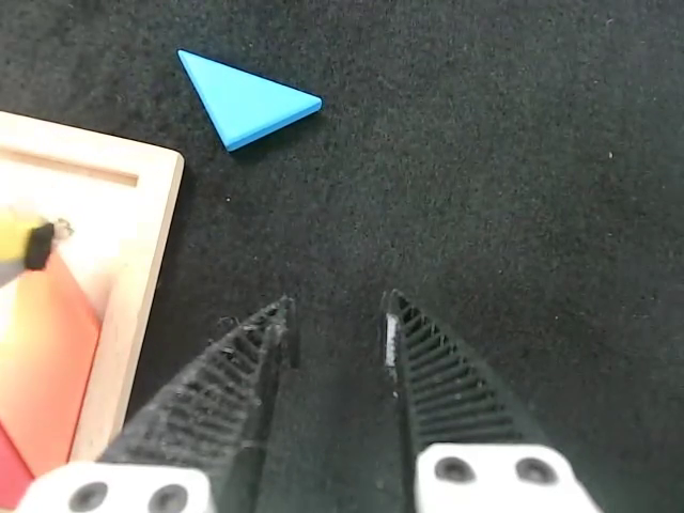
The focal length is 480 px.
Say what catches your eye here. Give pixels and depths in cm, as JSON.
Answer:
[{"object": "blue triangle", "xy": [250, 102], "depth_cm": 15.4}, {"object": "tray", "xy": [144, 246], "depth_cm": 15.1}]

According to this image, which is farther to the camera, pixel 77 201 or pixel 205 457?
pixel 77 201

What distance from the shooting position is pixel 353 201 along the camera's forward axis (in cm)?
16.2

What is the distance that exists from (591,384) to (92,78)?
19.3cm

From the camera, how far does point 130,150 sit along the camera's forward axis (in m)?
0.15

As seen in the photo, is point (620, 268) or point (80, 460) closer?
point (80, 460)

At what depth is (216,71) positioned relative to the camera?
15.4cm

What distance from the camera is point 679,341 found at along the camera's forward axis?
168mm

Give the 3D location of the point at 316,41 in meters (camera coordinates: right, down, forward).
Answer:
(-0.007, -0.071, 0.167)

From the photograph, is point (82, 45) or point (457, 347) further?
point (82, 45)

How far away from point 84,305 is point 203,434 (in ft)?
0.27

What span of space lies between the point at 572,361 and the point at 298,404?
0.09 metres

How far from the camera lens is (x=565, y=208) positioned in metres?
0.17

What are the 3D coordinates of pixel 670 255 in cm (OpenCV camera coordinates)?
(11.7, 0.2, 17.1)

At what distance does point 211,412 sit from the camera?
0.298ft

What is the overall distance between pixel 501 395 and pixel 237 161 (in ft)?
0.35

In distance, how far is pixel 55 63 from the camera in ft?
0.52

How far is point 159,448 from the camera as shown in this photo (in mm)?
83
